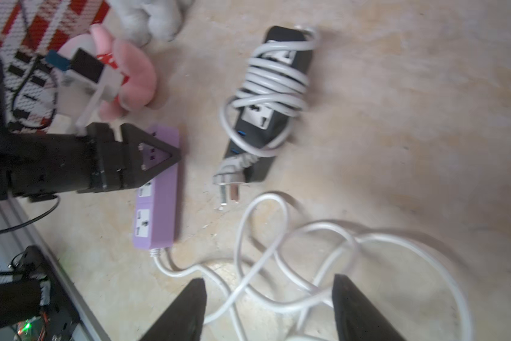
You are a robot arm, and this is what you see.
Query: If the purple power strip @ (154, 224) were pushed farther away from the gripper in the camera view, which side of the gripper would it end up on, right or left?
Result: Left.
Query: In standard pixel coordinates, does the purple power strip @ (154, 224) have a larger x-coordinate than the black power strip @ (259, 137)?
Result: No.
